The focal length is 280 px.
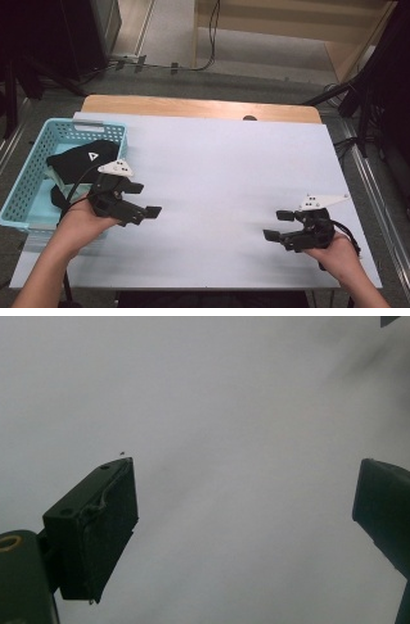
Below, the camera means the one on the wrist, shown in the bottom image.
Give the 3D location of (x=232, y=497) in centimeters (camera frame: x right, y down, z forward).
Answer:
(2.2, 2.1, 21.4)

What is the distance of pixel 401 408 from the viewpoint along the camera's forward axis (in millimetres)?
303

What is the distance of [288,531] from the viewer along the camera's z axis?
0.212m

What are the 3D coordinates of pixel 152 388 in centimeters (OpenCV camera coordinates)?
(-4.5, -7.1, 24.3)

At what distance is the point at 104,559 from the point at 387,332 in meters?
0.450

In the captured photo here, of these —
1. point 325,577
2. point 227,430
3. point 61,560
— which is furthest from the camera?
point 227,430

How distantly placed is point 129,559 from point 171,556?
0.086ft

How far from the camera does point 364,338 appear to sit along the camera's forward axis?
13.64 inches

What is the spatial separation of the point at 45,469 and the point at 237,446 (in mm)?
145

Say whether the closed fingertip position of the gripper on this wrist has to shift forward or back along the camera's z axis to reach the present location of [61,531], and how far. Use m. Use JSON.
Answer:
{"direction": "back", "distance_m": 0.045}

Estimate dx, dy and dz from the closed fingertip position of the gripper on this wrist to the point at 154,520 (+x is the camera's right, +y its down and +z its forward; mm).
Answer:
(-50, 29, 81)

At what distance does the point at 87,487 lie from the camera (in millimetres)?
79

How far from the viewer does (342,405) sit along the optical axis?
0.940 ft

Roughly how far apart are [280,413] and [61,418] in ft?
0.617

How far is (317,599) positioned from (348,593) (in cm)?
2.8

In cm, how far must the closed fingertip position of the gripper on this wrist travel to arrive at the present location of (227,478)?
10.8

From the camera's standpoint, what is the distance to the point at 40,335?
242mm

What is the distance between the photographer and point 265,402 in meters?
0.265

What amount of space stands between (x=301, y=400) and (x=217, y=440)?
10.9cm

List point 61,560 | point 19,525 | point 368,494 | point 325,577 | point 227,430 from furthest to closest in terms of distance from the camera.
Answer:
point 227,430 → point 325,577 → point 19,525 → point 368,494 → point 61,560

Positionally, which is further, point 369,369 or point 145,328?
point 369,369

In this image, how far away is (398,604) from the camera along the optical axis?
205 mm

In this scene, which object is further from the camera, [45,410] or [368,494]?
[45,410]

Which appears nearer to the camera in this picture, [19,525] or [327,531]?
[19,525]

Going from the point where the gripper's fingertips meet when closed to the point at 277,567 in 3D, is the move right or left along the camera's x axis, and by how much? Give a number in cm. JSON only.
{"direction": "right", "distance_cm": 3.7}

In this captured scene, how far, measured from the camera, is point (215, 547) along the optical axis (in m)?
0.194

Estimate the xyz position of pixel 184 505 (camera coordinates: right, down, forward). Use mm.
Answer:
(-14, 26, 203)
